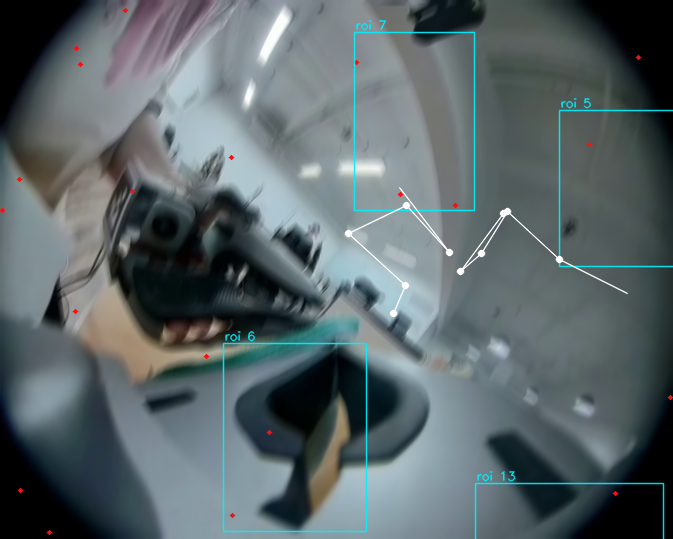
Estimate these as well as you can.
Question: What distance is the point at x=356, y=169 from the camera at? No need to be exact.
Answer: 275 centimetres

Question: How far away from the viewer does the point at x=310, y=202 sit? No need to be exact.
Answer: 598 centimetres

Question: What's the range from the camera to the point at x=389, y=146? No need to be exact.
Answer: 265 centimetres

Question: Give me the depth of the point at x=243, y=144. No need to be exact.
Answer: 382 centimetres

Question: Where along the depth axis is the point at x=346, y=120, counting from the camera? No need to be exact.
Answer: 264 centimetres

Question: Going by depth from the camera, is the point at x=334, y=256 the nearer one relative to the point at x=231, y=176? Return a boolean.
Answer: False

